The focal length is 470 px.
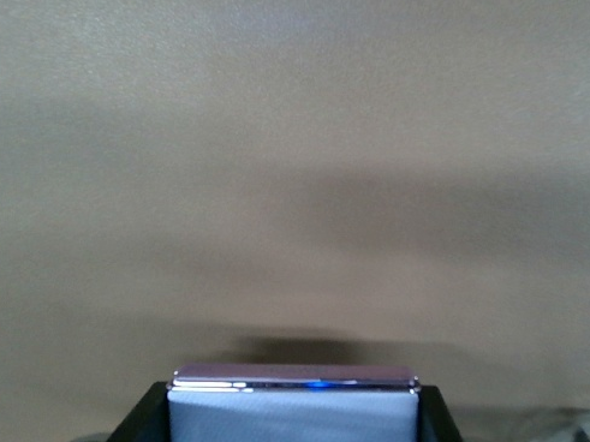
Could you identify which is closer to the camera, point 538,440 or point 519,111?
point 519,111

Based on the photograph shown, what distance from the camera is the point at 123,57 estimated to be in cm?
15.9

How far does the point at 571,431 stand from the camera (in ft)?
0.555

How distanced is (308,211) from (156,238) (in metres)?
0.055

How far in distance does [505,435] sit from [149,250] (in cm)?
15.2

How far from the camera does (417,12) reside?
0.480 ft

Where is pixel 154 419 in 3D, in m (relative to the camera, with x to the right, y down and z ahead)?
(-0.040, 0.057, 0.134)

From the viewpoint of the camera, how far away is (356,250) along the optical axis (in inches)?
6.43

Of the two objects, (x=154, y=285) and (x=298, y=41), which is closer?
(x=298, y=41)

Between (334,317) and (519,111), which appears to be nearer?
(519,111)

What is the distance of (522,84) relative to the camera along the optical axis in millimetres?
147

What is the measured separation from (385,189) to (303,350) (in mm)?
67

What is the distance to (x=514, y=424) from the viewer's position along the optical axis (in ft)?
0.561

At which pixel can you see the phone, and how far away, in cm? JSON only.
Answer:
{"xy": [292, 428], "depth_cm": 13.6}

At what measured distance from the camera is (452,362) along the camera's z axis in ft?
0.552

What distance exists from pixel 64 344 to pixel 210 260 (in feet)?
0.223

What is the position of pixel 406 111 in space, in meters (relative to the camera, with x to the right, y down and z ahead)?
(0.037, -0.036, 0.152)

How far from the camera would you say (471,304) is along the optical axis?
163 millimetres
